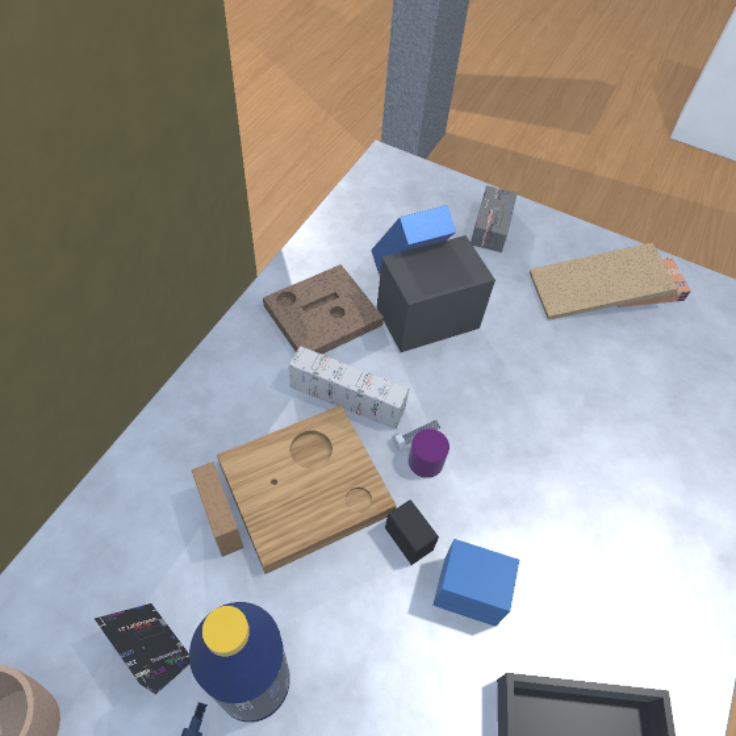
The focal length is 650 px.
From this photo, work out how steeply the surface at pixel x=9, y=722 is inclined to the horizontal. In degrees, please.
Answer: 0
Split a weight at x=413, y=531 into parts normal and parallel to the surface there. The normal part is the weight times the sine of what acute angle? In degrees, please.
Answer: 89
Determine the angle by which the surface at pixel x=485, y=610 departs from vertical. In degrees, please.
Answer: 1
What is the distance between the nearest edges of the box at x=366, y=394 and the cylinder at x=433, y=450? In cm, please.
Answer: 3
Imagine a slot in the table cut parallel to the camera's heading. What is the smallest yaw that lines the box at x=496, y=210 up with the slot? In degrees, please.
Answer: 11
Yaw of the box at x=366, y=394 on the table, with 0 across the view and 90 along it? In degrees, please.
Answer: 23
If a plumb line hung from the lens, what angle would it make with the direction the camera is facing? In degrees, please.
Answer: 34
